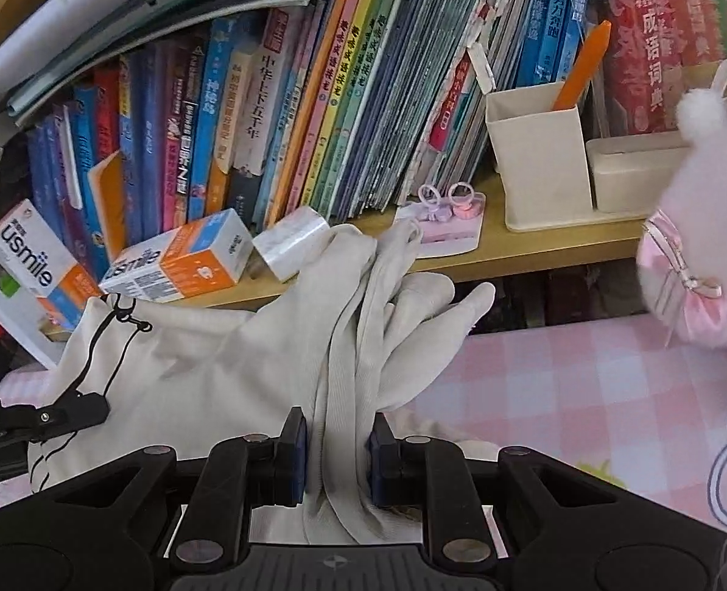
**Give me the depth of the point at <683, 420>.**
175 millimeters

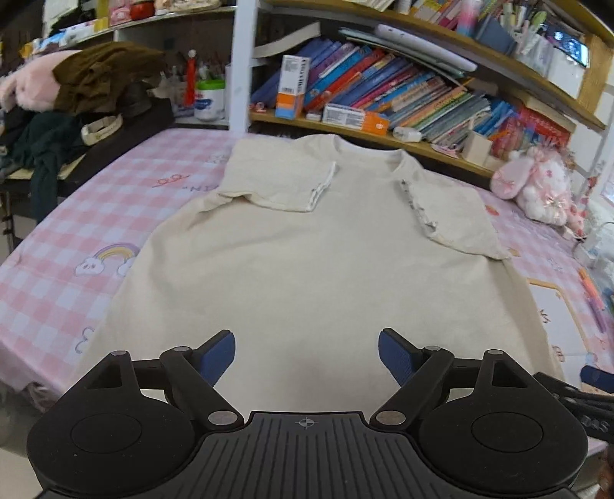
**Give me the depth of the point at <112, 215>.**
314 millimeters

